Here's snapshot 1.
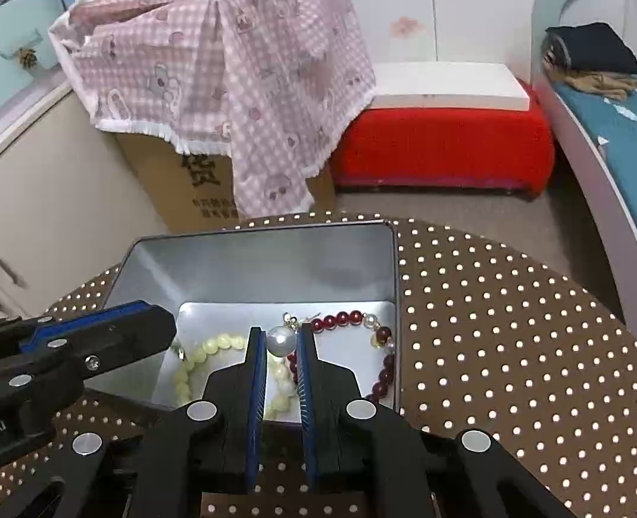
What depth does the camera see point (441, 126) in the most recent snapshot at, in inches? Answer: 40.8
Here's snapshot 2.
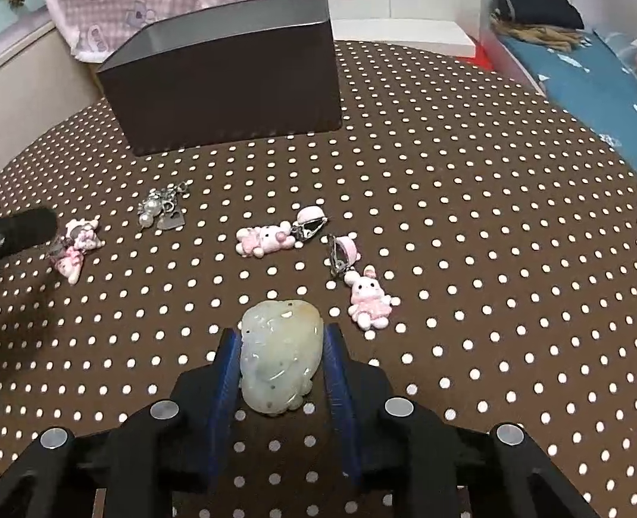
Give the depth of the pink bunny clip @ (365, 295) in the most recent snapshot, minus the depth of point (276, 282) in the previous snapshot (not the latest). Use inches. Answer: -2.9
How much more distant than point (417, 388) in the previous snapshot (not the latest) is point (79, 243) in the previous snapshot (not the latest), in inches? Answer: 22.9
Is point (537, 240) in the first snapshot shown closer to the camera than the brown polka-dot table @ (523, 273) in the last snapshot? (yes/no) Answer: no
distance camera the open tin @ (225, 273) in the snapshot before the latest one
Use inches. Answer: 8.2
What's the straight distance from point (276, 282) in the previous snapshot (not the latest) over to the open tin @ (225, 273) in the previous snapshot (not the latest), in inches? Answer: 1.2
